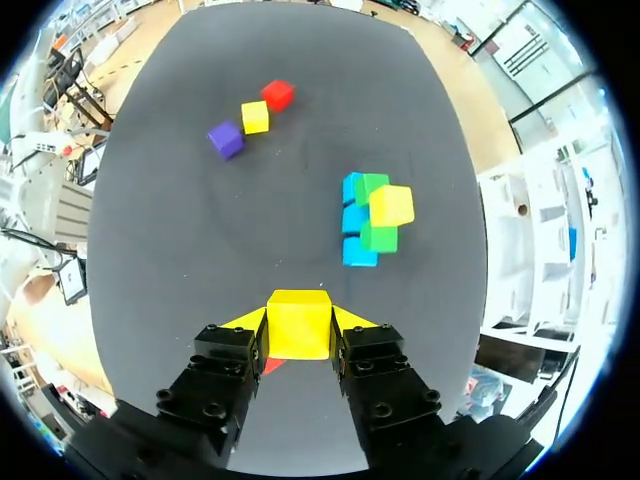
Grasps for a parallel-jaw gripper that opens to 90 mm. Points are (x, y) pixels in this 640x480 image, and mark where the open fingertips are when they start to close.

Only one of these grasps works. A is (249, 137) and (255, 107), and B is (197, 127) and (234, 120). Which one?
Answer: A

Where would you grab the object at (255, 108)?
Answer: [[235, 125], [275, 118]]

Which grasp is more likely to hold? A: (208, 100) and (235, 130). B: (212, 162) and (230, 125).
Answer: B

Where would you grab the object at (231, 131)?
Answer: [[215, 125], [241, 166]]

